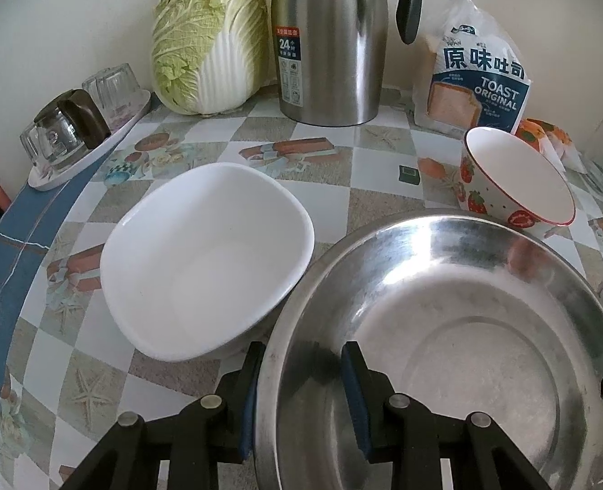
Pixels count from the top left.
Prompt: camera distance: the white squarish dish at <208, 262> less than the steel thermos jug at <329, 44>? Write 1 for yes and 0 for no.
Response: 1

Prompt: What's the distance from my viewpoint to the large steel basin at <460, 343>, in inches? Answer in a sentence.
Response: Seen from the camera, the large steel basin at <460, 343> lies at a depth of 5.5 inches.

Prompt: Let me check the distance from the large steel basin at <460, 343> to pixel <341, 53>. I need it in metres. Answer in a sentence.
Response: Between the large steel basin at <460, 343> and pixel <341, 53>, the distance is 0.277 metres.

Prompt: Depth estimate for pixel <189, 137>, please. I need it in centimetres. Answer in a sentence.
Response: Measured from the camera, pixel <189, 137> is 30.1 centimetres away.

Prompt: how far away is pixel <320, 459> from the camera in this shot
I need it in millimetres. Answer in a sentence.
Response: Along the camera's viewing axis, pixel <320, 459> is 98 millimetres out.

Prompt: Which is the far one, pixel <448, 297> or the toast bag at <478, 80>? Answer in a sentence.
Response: Of the two, pixel <448, 297> and the toast bag at <478, 80>, the farther is the toast bag at <478, 80>.

